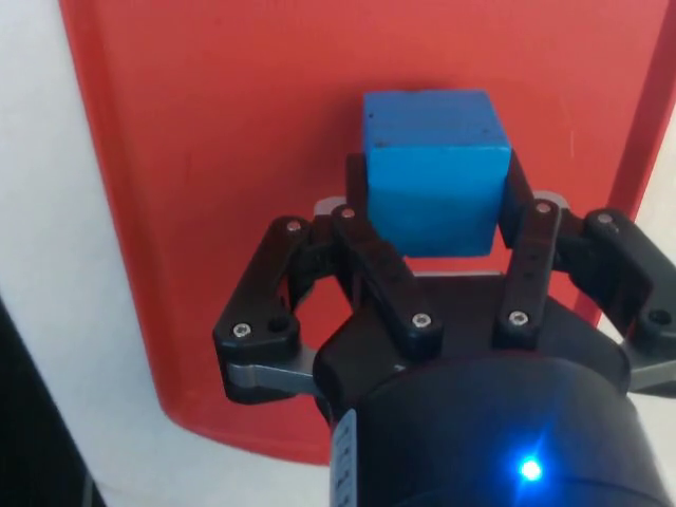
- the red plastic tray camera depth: 30 centimeters.
